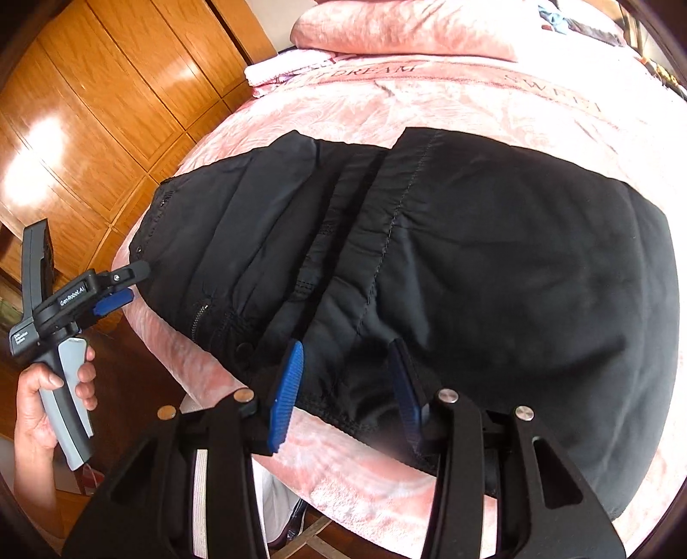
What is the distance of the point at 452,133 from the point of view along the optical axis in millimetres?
155

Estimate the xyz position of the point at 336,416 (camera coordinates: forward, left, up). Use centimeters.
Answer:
(13.0, 0.5, -7.2)

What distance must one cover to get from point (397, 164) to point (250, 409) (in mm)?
156

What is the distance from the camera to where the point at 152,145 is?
3.654 ft

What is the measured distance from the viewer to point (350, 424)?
12.5 cm

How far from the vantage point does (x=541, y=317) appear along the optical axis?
101 millimetres

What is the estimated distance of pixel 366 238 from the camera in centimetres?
14.5

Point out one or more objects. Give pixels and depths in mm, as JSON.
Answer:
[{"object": "folded pale towel", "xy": [279, 71], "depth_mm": 562}, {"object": "bed", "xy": [429, 99], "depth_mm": 295}, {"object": "zip", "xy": [198, 316], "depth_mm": 197}, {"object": "black pants", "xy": [472, 279], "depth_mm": 120}]

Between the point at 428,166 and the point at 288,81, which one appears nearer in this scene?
the point at 428,166

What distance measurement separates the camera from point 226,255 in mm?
215

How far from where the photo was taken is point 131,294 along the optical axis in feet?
0.799

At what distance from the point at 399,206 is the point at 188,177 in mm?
337

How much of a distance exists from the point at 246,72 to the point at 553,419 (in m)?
0.921

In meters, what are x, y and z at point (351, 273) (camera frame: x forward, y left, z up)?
(0.142, -0.003, 0.005)

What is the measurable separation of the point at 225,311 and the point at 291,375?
0.116 meters

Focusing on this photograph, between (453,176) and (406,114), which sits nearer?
(453,176)

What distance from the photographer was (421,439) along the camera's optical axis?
0.213 feet
